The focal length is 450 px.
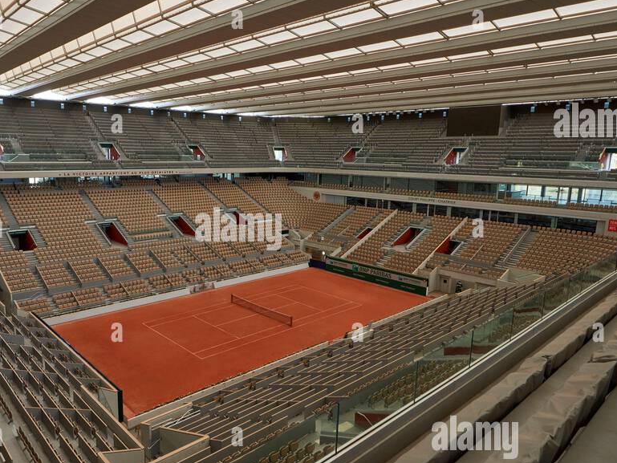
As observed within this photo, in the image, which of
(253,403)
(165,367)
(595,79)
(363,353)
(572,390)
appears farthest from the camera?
(595,79)

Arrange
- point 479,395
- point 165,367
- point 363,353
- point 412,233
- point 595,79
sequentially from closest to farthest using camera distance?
1. point 479,395
2. point 363,353
3. point 165,367
4. point 595,79
5. point 412,233

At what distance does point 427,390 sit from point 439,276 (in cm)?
2108

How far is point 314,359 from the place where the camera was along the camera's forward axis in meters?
12.5

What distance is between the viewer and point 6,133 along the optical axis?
2679cm

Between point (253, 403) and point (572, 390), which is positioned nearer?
point (572, 390)

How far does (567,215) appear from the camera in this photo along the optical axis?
27357mm

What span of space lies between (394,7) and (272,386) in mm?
9598

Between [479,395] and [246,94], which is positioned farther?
[246,94]

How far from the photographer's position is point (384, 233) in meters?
31.9

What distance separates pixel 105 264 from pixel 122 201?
293 inches

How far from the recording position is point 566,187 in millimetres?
28540

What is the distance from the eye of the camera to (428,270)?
1054 inches

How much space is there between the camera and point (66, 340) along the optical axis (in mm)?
16412

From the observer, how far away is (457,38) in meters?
14.2

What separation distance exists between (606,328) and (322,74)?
13.8 meters

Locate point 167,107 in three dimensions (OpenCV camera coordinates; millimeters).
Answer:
(-11116, -9592, 34649)

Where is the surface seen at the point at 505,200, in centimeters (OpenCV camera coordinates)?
(1153, -173, 2968)

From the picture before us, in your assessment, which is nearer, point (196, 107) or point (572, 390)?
point (572, 390)

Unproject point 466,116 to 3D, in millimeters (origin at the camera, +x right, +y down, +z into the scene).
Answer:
(10932, -8051, 35431)

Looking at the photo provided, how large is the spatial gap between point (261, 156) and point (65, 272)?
22495mm

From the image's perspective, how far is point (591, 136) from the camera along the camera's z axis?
102ft

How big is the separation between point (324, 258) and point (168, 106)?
54.6 feet
